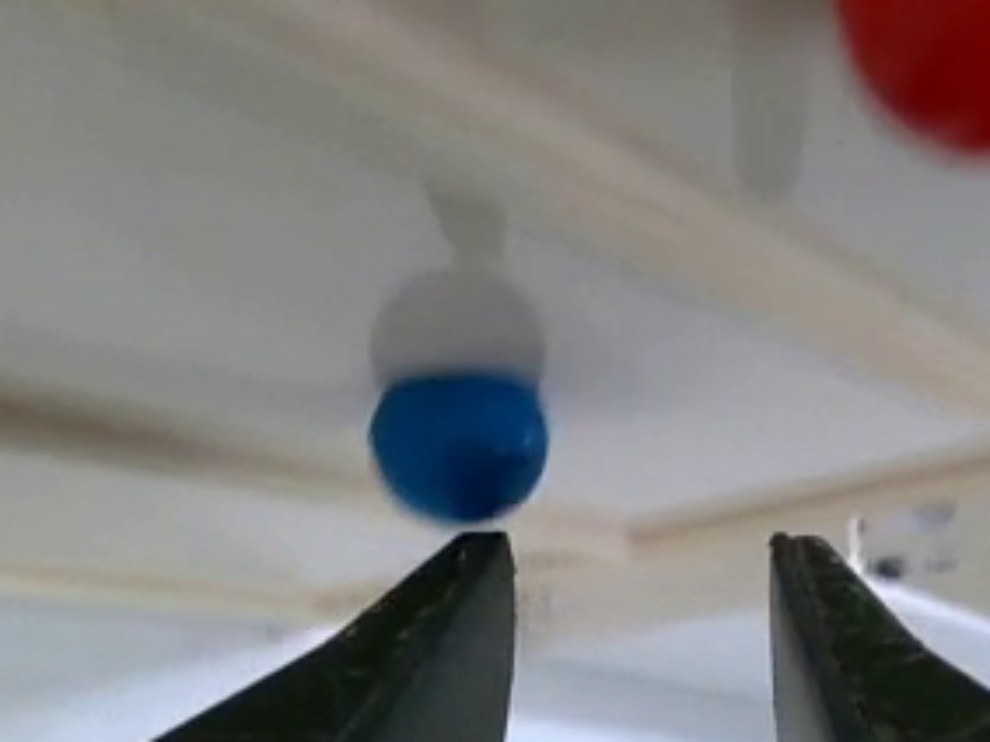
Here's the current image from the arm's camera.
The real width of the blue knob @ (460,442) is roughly 18 mm.
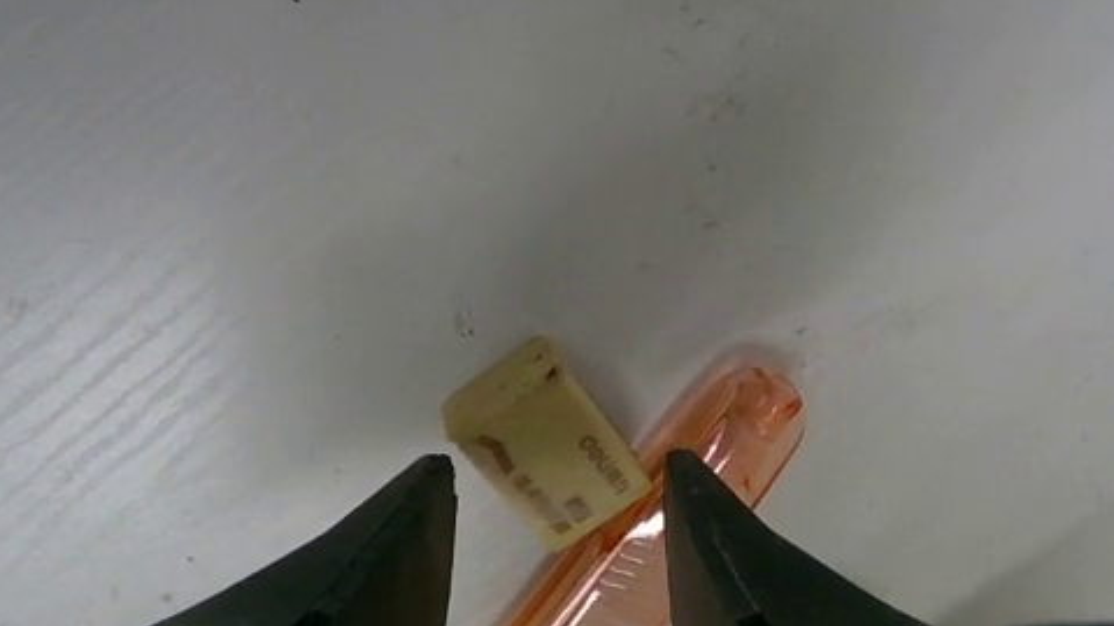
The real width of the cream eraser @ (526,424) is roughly 22 mm.
